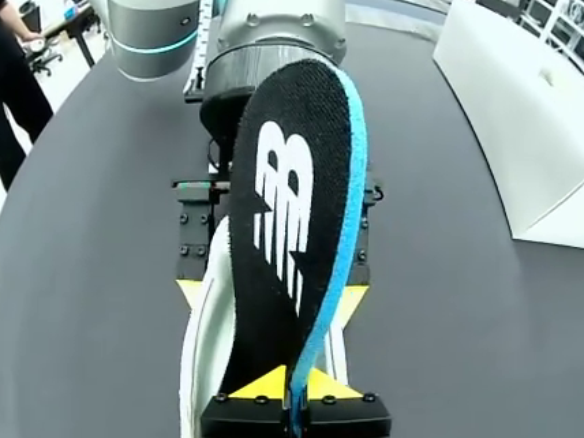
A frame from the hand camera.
**Question:** Please estimate how far the spot at (x=269, y=325) lies from the shoe @ (x=198, y=363). Measure in centimeters.
**Answer:** 5.0

**Question:** ok so the shoe @ (x=198, y=363) and the spot at (x=325, y=25), which one is further away from the camera in this shot
**Answer:** spot at (x=325, y=25)

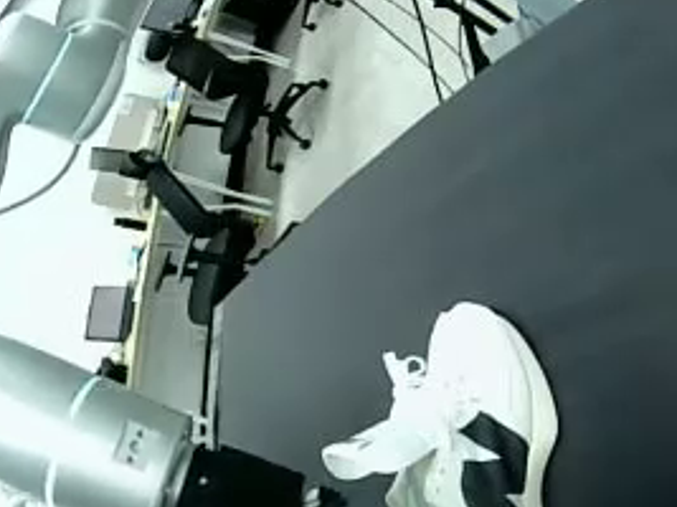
**Question:** Please estimate how far the shoe @ (x=495, y=452) lies from the spot at (x=675, y=72). Measure in centimeters.
**Answer:** 35.8

**Question:** ok so the spot at (x=115, y=346) and the shoe @ (x=495, y=452), which one is further away from the camera in this shot
**Answer:** spot at (x=115, y=346)

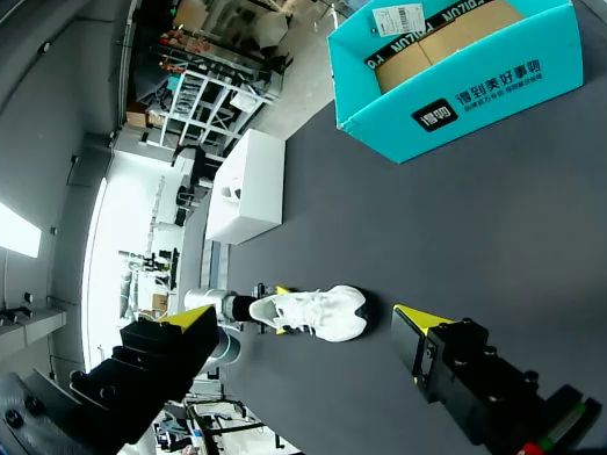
**Question:** Please estimate how far the spot at (x=229, y=266) lies from the sneaker @ (x=317, y=311). Measure in centimeters.
**Answer:** 74.3

**Question:** ok so the sneaker @ (x=317, y=311) and the spot at (x=138, y=120), which one is further away from the camera in this shot
**Answer:** spot at (x=138, y=120)

